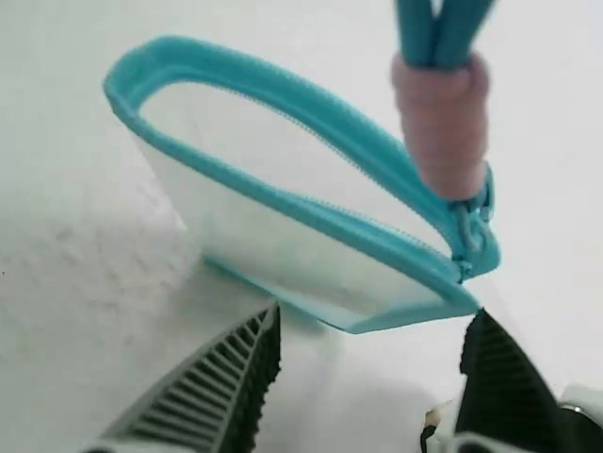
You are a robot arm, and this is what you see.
Operator: So how far away from us is the table at pixel (x=76, y=284) in this picture? Report lengths in m.
Robot: 0.295 metres.
Operator: What's the z-distance of pixel (x=353, y=395) from the camera? Report lengths in m.
Robot: 0.309 metres.
Operator: quick q: pixel (x=173, y=132) under 0.5 metres from the cam?
Robot: Yep.
Operator: Estimate the camera's range to pixel (x=471, y=287). Report lengths in m.
Robot: 0.355 metres.
Operator: Estimate the real-world distance between pixel (x=471, y=287) and pixel (x=161, y=309). Report lengths in m.
Robot: 0.246 metres.
Operator: Pixel (x=184, y=279) is how far from the table at pixel (x=76, y=284)? Report lengths in m.
Robot: 0.071 metres.
